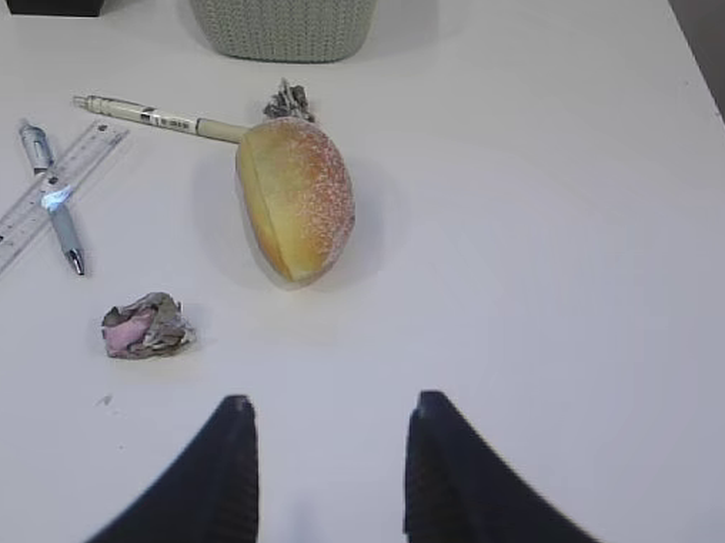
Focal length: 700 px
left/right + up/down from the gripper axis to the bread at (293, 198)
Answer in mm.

The gripper should go 14 millimetres left and 48 millimetres down.

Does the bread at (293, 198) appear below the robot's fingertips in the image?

Nope.

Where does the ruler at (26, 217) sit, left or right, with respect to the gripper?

Left, I think.

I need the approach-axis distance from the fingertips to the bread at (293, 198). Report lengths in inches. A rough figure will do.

About 10 inches along the axis.

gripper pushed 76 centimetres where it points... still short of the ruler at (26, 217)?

nope

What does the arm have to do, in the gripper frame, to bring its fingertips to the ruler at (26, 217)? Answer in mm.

In the end effector's own frame, reaching the ruler at (26, 217) takes a move of 177 millimetres left, 76 millimetres down and 306 millimetres forward.

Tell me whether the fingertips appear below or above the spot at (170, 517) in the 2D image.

In the 2D image, the fingertips are above the spot at (170, 517).

